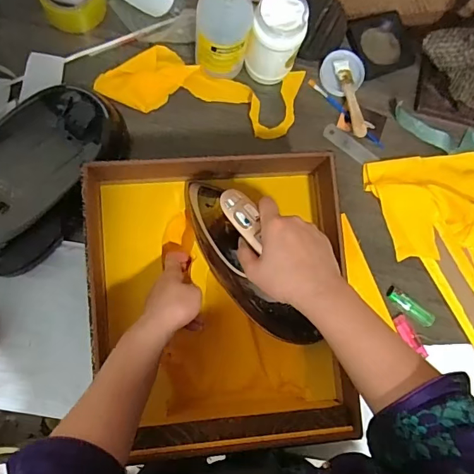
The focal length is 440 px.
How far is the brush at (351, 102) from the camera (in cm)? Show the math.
Edges: (338, 60), (363, 137)
Physical size across the line of sight ~ 13.0 cm
Apparent size = sqrt((363 - 338)**2 + (137 - 60)**2) = 81 px
Distance from the camera = focal length * physical size / apparent size = 440 * 13.0 / 81 = 70.6 cm
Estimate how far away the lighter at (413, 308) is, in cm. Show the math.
Edges: (387, 290), (432, 324)
Physical size across the line of sight ~ 9.1 cm
Apparent size = sqrt((432 - 387)**2 + (324 - 290)**2) = 56 px
Distance from the camera = focal length * physical size / apparent size = 440 * 9.1 / 56 = 71.5 cm
